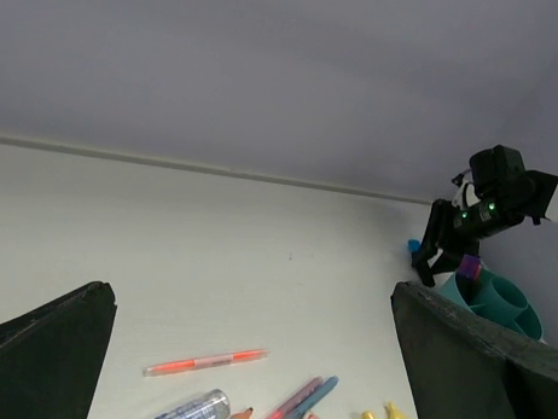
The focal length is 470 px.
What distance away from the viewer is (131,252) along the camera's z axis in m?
0.594

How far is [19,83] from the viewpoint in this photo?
659 mm

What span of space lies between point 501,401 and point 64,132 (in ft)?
2.492

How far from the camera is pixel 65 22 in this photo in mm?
628

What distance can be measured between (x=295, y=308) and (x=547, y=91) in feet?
2.280

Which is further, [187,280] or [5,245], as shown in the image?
[187,280]

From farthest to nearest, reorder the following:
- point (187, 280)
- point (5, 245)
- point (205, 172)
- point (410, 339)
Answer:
point (205, 172), point (187, 280), point (5, 245), point (410, 339)

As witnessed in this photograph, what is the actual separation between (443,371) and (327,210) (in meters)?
0.762

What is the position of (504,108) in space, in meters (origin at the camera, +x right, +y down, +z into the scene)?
(0.464, -0.208, 0.990)

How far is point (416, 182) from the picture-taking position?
1.067 m

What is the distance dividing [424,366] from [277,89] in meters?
0.718

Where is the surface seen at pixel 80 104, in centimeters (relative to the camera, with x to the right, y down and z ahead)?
(-29.6, -15.6, 70.6)

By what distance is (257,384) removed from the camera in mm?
521

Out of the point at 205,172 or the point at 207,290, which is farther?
the point at 205,172

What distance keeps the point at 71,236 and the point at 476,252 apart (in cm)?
59.8

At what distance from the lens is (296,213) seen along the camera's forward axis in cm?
82.2

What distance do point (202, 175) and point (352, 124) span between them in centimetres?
30.3

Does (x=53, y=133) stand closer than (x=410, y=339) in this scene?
No

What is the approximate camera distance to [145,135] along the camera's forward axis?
776 mm

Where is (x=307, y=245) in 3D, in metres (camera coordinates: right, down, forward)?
(0.046, 0.059, 0.763)

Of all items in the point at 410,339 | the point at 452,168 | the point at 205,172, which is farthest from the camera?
the point at 452,168

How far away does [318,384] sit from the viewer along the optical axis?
55.1 centimetres

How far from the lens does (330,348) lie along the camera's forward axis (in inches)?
23.98
